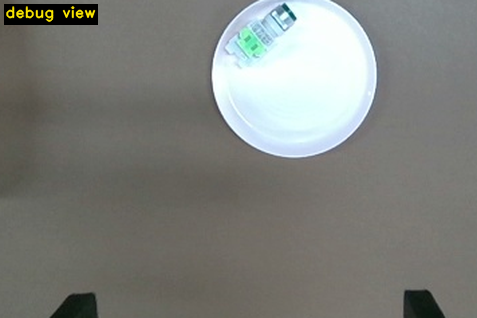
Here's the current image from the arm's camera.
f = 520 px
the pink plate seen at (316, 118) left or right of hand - Right.
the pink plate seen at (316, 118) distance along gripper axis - 43.9 cm.
